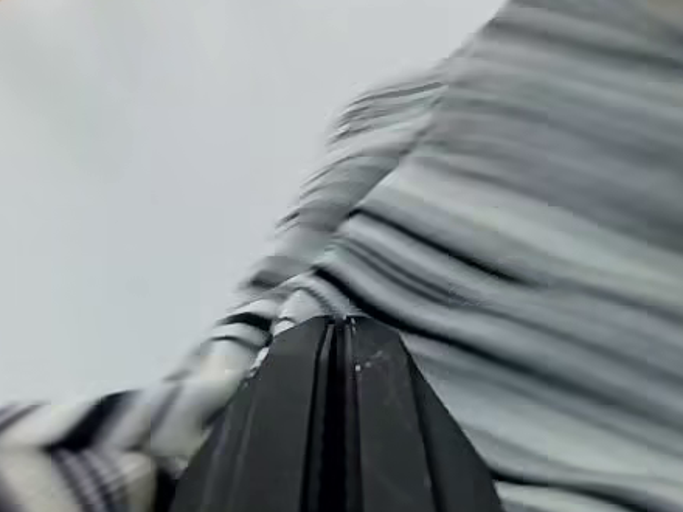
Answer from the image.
**Question:** distance camera the spot at (559, 405)
Give it in meters. Round it.
**Answer:** 0.09 m.

**Question:** So how far away from us is the spot at (405, 221) in this picture in meters? Round it.
**Answer:** 0.12 m.

**Question:** Distance of the spot at (421, 410) from camera < 0.03 m?
**Answer:** No.

**Question:** Distance, the spot at (306, 280) to the spot at (405, 221) in meters? Round it.
**Answer:** 0.03 m.

**Question:** If I'm looking through this camera, how far away is the spot at (460, 253) in meters? Round it.
**Answer:** 0.11 m.

